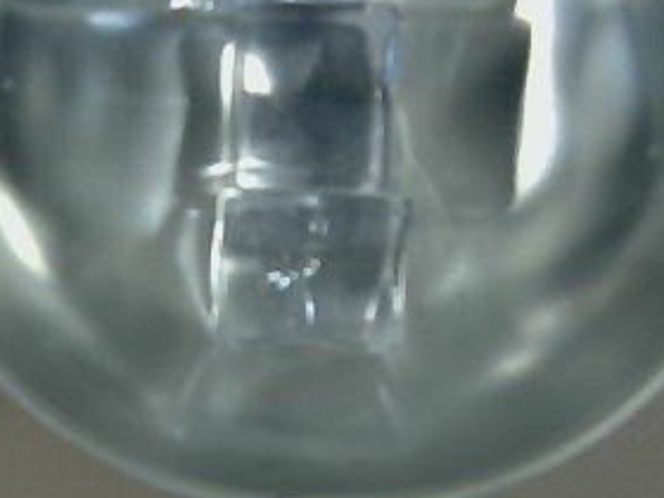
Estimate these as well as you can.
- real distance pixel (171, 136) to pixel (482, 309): 4 centimeters
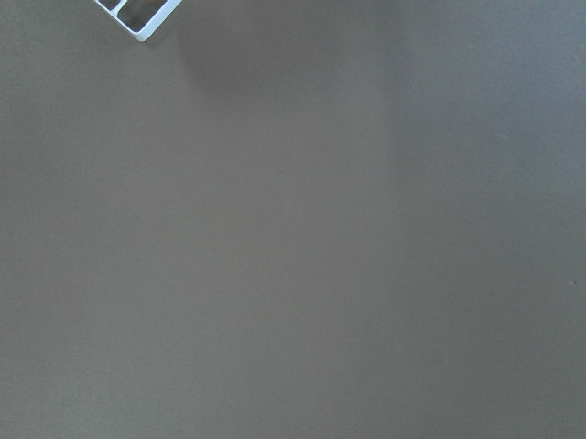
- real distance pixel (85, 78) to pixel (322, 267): 24 centimeters
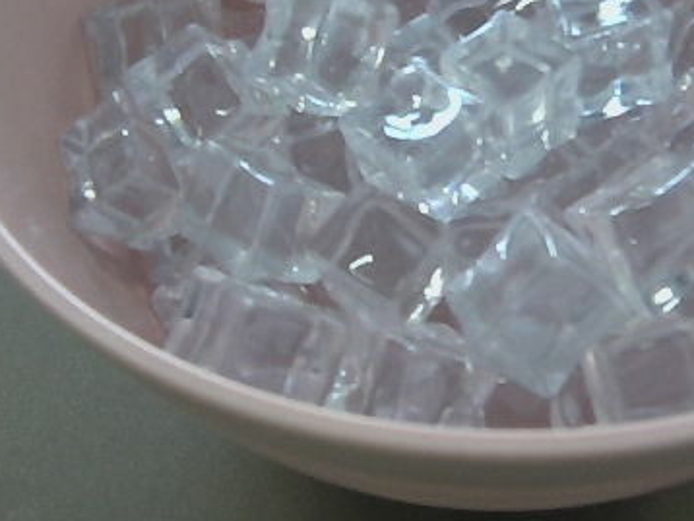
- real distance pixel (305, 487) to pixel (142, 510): 4 centimeters
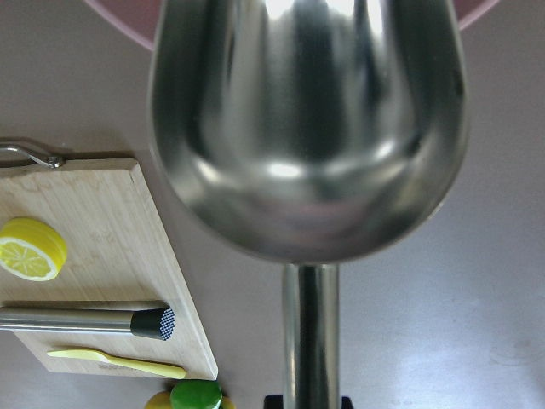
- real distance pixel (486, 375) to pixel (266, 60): 48 centimeters
